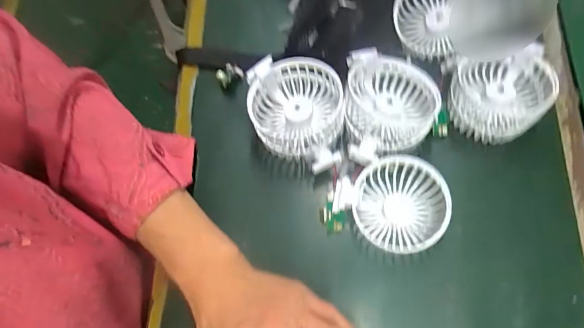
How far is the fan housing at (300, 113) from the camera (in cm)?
36.5
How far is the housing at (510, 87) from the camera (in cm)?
36.8
